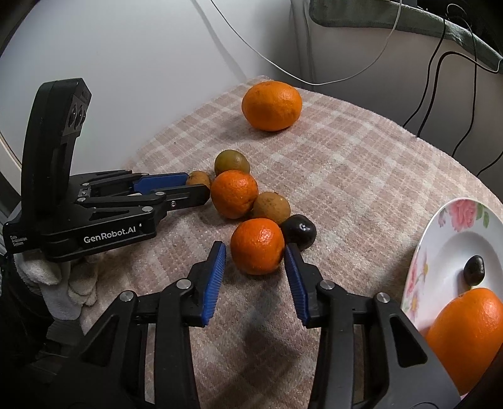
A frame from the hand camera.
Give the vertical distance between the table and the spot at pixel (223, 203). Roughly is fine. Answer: 2 centimeters
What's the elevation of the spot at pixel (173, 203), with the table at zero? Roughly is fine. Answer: 3 centimeters
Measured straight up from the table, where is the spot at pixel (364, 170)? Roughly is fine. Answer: 0 centimeters
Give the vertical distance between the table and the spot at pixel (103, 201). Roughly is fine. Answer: 7 centimeters
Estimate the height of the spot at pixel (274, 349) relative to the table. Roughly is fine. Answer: 0 centimeters
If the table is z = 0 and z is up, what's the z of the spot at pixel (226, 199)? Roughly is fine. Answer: 2 centimeters
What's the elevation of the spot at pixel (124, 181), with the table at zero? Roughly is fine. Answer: 4 centimeters
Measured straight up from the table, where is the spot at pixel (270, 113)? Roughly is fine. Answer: 3 centimeters
